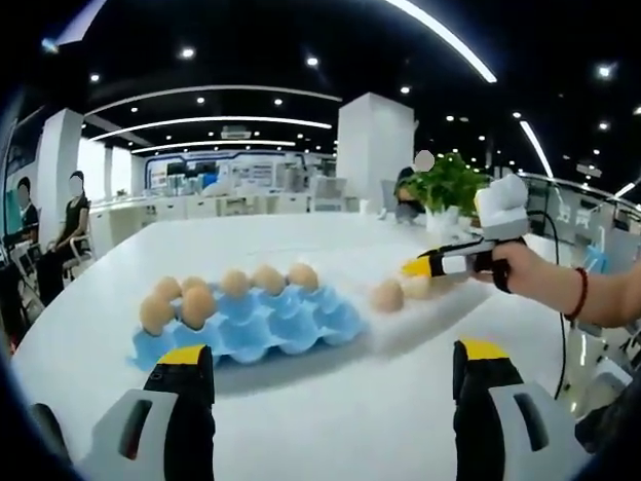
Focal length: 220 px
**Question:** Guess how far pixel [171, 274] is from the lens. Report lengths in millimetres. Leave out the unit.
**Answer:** 354

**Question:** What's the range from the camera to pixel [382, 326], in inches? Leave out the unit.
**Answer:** 9.8

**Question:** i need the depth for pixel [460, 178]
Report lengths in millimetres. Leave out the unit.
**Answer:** 676

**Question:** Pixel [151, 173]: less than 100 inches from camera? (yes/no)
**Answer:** No.

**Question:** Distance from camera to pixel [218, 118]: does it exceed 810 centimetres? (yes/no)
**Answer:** No.

